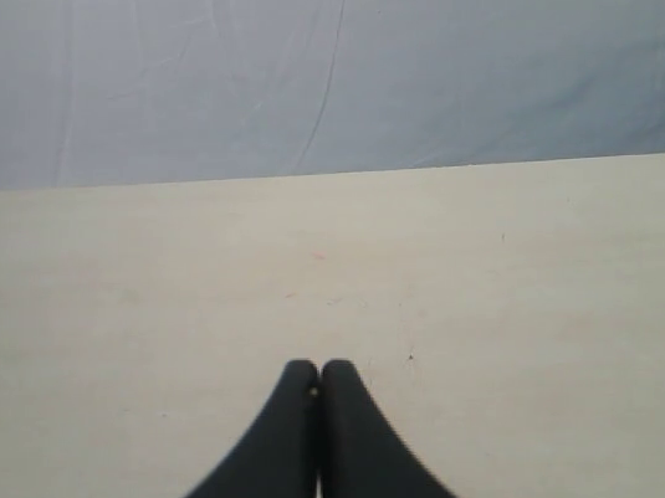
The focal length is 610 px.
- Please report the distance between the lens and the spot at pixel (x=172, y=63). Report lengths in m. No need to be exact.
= 0.69
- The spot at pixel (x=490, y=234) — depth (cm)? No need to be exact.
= 56
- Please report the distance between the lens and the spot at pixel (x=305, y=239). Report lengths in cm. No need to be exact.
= 57
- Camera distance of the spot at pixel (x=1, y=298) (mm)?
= 505
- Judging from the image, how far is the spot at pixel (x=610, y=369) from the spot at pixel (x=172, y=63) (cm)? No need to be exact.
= 54
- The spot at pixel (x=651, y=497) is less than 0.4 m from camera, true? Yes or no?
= Yes
